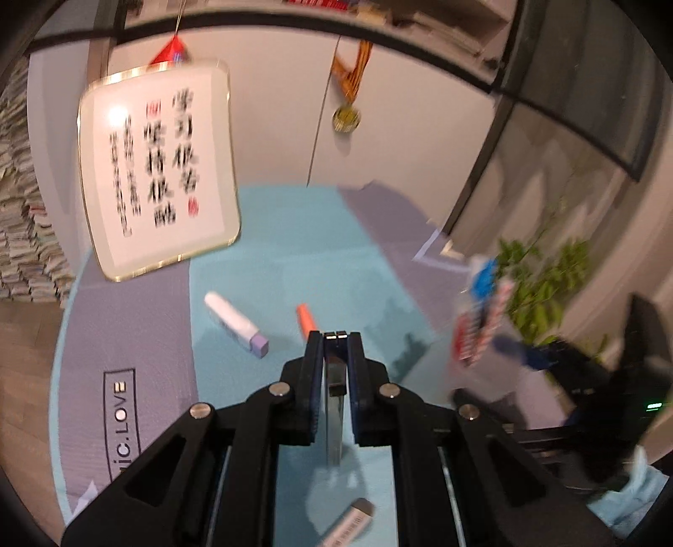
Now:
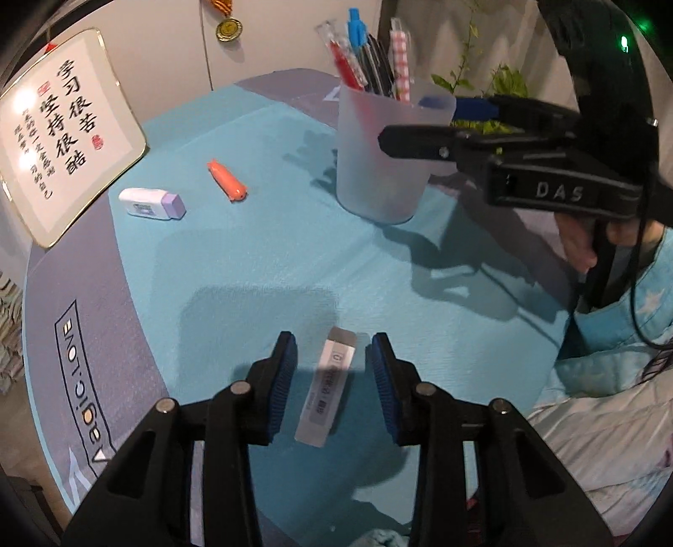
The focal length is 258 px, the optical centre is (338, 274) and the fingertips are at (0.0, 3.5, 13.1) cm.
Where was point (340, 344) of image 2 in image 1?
[362, 512]
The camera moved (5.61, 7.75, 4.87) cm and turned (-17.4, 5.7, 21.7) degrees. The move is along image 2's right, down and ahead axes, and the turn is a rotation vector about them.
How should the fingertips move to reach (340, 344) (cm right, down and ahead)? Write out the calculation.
In image 1: (362, 512)
Lens distortion: too large to triangulate
Depth ≈ 13.6 cm
Right of the camera = (x - centre x) * depth / focal length = (340 - 338) * 13.6 / 258 = 0.1 cm
Down from the camera = (y - centre y) * depth / focal length = (344 - 274) * 13.6 / 258 = 3.7 cm
Offset = (right, down, depth) - fingertips = (0.1, 3.7, 13.6) - (0.0, 3.5, 13.1) = (0.1, 0.2, 0.5) cm
Between the fingers? yes
